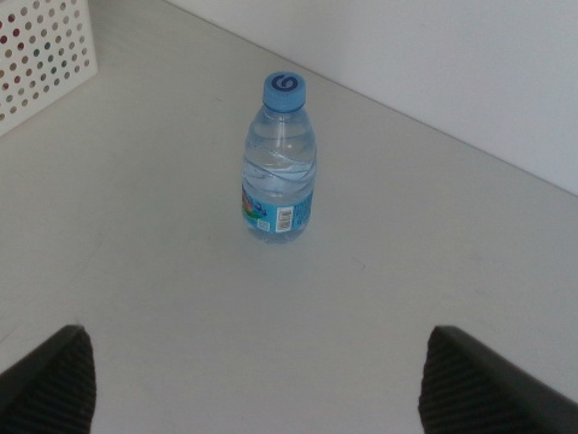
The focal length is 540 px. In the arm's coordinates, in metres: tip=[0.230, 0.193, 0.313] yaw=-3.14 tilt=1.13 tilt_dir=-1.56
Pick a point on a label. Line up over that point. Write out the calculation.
Label: pixel (277, 216)
Where the gripper would land: below the image
Error right in the image ≈ 0.030 m
Error up in the image ≈ 0.273 m
Image right, in the arm's axes = (cos(yaw), sin(yaw)) = (cos(-3.14), sin(-3.14)) = (-1.000, -0.002)
Image up, in the arm's axes = (-sin(yaw), cos(yaw)) = (0.002, -1.000)
Move = error right · image right + error up · image up = 0.030 · (-1.000, -0.002) + 0.273 · (0.002, -1.000) = (-0.029, -0.273) m
Target = tip + move = (0.230, 0.193) + (-0.029, -0.273) = (0.201, -0.080) m
Length of the move = √((-0.029)² + (-0.273)²) = 0.275 m
Already lined up (within 0.02 m)? 0.275 ≥ 0.02, so no
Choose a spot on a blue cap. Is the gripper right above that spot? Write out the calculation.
Blue cap: pixel (285, 88)
Where the gripper would land: below the image
Error right in the image ≈ 0.030 m
Error up in the image ≈ 0.292 m
Image right, in the arm's axes = (cos(yaw), sin(yaw)) = (cos(-3.14), sin(-3.14)) = (-1.000, -0.002)
Image up, in the arm's axes = (-sin(yaw), cos(yaw)) = (0.002, -1.000)
Move = error right · image right + error up · image up = 0.030 · (-1.000, -0.002) + 0.292 · (0.002, -1.000) = (-0.029, -0.292) m
Target = tip + move = (0.230, 0.193) + (-0.029, -0.292) = (0.201, -0.099) m
Length of the move = √((-0.029)² + (-0.292)²) = 0.293 m
Lined up (within 0.02 m)? 0.293 ≥ 0.02, so no
